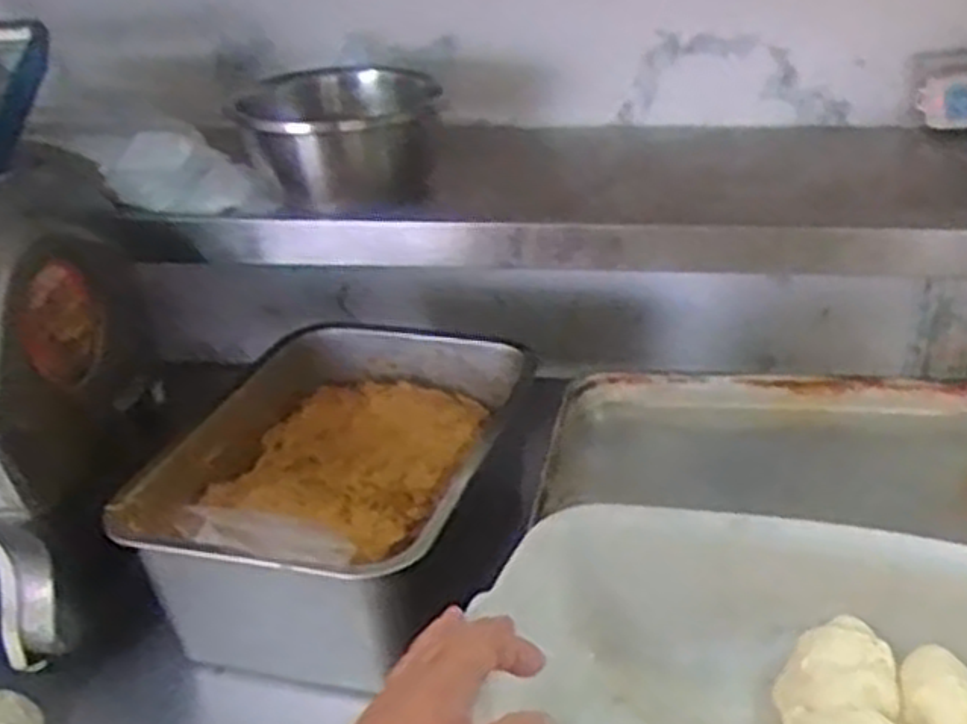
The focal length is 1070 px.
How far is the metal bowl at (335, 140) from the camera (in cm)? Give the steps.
Endpoints: (231, 113), (437, 113)
Real size ≈ 19.0 cm
Apparent size = 437 - 231 = 206 px
Distance from the camera = focal length * real size / apparent size = 1070 * 19.0 / 206 = 98.7 cm
